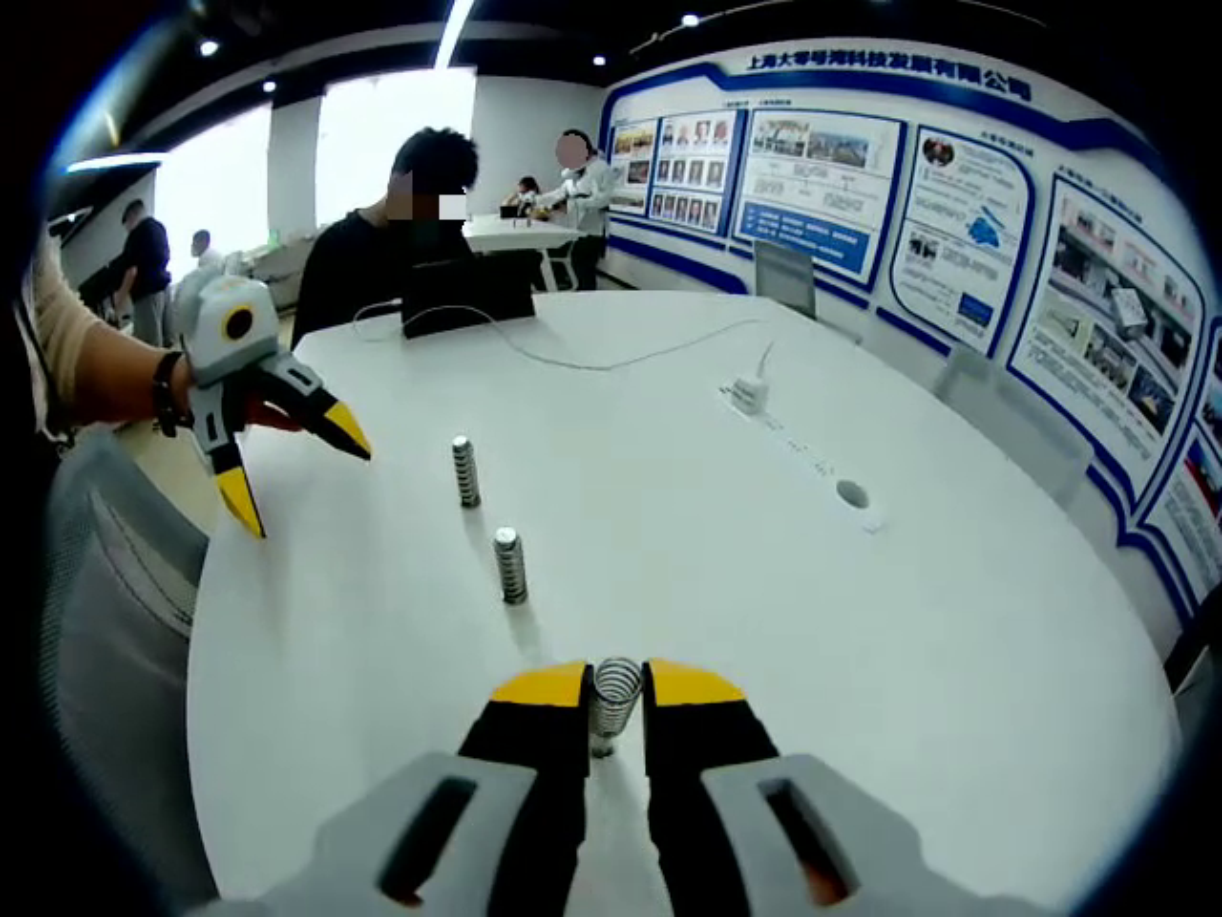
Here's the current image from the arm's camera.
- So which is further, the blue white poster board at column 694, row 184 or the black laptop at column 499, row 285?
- the blue white poster board
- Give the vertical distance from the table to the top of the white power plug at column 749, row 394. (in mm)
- about 42 millimetres
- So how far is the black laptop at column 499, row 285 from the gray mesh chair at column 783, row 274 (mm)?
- about 1630 millimetres
